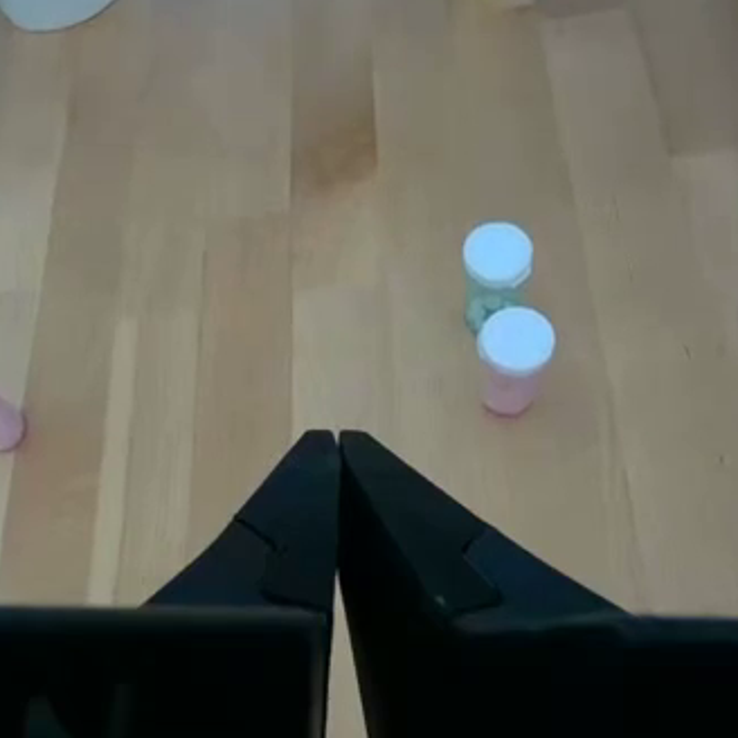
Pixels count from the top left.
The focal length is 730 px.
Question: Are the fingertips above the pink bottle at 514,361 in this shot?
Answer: No.

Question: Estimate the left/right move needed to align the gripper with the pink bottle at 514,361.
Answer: 79mm to the right, roughly.

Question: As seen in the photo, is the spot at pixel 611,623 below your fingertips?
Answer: Yes.

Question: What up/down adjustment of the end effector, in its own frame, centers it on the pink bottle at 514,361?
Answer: Move 43mm down.

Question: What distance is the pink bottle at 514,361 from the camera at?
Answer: Approximately 267mm.

